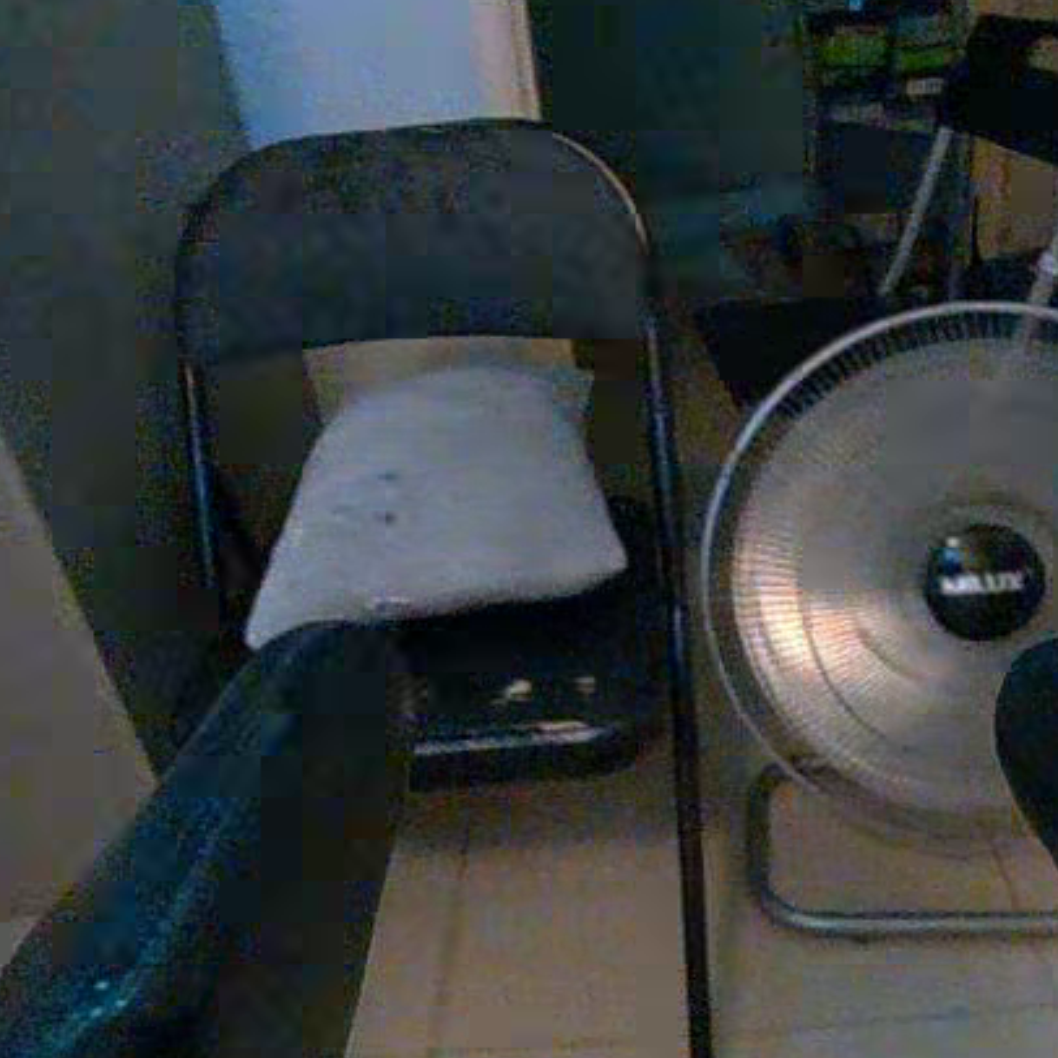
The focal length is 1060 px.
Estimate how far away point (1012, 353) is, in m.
0.876
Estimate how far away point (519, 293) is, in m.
0.887
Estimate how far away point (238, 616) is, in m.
0.899
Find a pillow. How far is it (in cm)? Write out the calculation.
Location: (446, 496)
Endpoints: (287, 519), (590, 468)
Apparent span = √((590 - 287)² + (519 - 468)²) = 307 px
Actual span ≈ 24.2 cm
Depth = focal length × actual span / apparent span = 1060 × 24.2 / 307 = 83.6 cm
